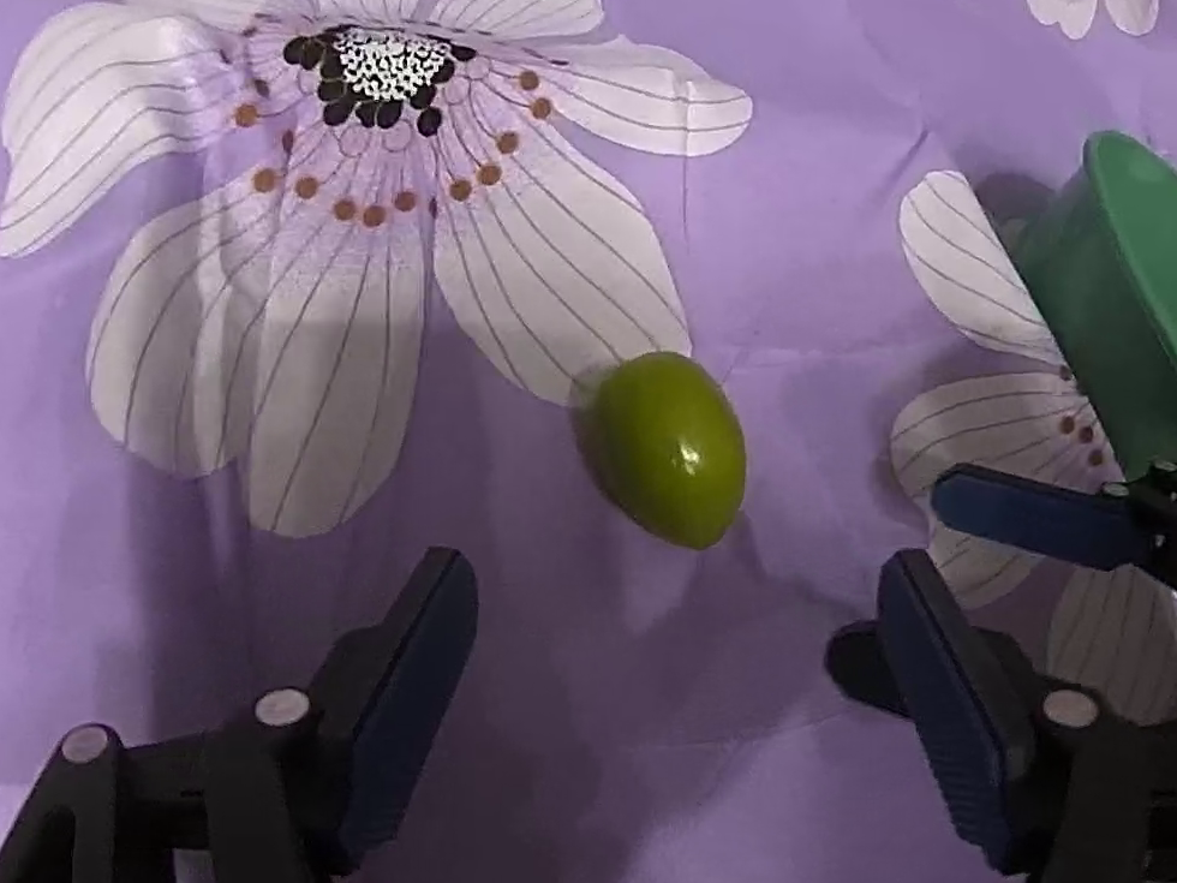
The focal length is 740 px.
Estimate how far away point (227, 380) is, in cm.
13.6
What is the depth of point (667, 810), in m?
0.14
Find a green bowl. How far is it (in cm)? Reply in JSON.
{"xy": [1143, 290], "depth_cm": 21.1}
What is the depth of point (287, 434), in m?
0.14
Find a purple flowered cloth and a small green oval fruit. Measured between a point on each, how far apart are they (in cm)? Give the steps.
Purple flowered cloth: at (276, 35), depth ≈ 15.6 cm
Small green oval fruit: at (663, 441), depth ≈ 16.1 cm
Difference in the image plane ≈ 14.5 cm
Depth difference = 16.1 − 15.6 = 0.5 cm
Straight-line distance = √(difference in the image plane² + depth difference²) = √(14.5² + 0.5²) = 14.5 cm
